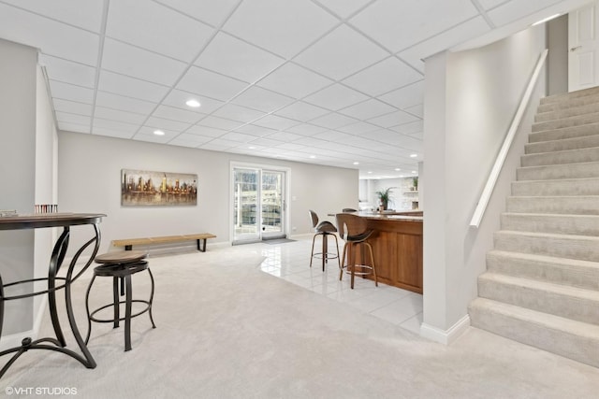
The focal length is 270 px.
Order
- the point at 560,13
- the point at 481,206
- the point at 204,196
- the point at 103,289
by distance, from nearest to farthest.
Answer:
the point at 560,13
the point at 481,206
the point at 103,289
the point at 204,196

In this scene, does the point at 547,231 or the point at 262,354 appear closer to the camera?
the point at 262,354

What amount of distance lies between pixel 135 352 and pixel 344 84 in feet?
10.3

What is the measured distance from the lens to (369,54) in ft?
7.83

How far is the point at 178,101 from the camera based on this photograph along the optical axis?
3432 millimetres

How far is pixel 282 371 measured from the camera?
1.87m

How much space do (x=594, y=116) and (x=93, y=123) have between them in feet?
24.2

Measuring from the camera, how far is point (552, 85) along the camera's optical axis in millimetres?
5312

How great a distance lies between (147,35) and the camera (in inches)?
83.0

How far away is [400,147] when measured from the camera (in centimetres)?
630

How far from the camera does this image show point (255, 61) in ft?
8.20

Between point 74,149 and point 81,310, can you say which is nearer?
point 81,310

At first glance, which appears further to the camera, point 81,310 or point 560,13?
point 81,310

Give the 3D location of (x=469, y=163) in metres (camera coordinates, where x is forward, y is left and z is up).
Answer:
(2.48, -1.56, 0.33)

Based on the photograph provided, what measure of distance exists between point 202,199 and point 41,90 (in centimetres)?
405

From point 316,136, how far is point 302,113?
137 cm

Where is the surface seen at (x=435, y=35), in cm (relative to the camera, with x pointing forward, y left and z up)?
(209, -105, 126)

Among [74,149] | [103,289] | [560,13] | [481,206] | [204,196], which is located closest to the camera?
[560,13]

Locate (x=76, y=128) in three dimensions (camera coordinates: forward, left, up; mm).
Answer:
(4688, 3867, 1232)

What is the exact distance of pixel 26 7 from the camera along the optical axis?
5.92 ft

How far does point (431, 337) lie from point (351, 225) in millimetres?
1600

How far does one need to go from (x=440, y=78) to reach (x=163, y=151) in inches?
218

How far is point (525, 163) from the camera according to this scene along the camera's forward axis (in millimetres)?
3547
